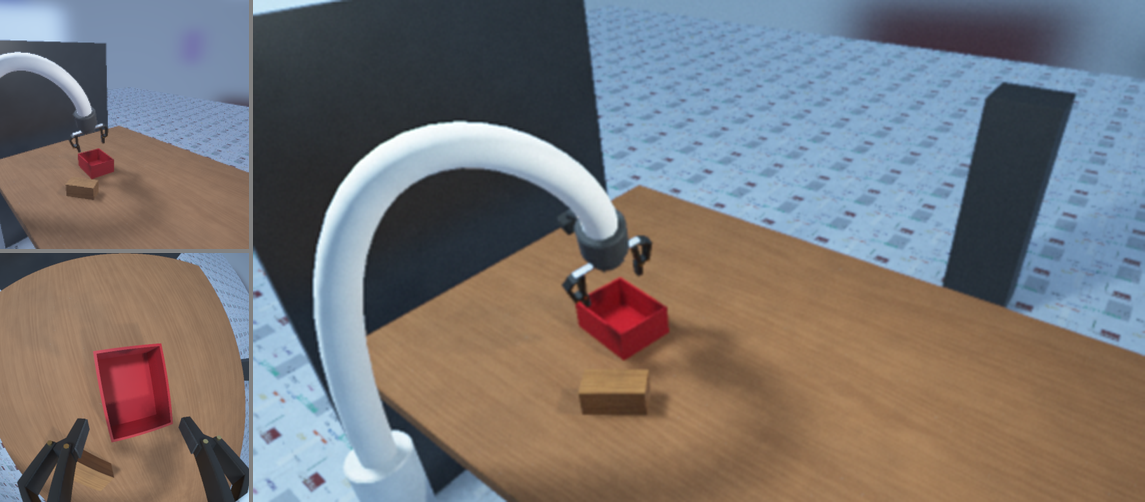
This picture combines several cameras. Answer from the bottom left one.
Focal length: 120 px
Measured at the fingertips, my distance to the block is 5.7 inches.
